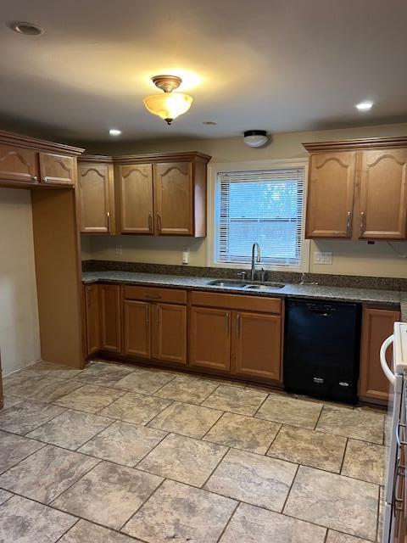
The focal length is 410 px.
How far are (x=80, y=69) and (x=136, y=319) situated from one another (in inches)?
96.8

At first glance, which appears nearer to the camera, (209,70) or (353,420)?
(209,70)

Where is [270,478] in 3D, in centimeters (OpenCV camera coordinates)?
(40, 123, 242)

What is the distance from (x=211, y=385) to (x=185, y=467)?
1.25 meters

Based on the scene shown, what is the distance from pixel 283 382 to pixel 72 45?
2.95 metres

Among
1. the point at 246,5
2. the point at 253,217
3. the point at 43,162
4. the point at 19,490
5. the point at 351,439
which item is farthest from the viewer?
the point at 253,217

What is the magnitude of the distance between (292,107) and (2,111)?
2.28 m

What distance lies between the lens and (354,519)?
2.09 metres

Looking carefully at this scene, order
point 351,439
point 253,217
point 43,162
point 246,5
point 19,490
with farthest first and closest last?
point 253,217 > point 43,162 > point 351,439 > point 19,490 > point 246,5

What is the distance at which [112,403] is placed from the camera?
3.36 m

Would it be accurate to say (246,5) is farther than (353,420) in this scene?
No

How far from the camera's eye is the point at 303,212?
394 cm

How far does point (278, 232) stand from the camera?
161 inches

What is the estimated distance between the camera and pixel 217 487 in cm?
233

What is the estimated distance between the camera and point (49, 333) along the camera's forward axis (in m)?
4.25

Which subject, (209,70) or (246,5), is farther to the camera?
(209,70)

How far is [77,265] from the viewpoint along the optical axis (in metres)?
3.94

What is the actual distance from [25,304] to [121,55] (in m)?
2.85

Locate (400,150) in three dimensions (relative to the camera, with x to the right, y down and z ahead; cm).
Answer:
(155, -95, 319)

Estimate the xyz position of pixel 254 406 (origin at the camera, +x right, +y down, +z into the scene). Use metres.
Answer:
(0.42, 1.11, 3.32)

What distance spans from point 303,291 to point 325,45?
202cm

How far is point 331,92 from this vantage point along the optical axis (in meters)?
2.70

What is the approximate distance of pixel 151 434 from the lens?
2875mm
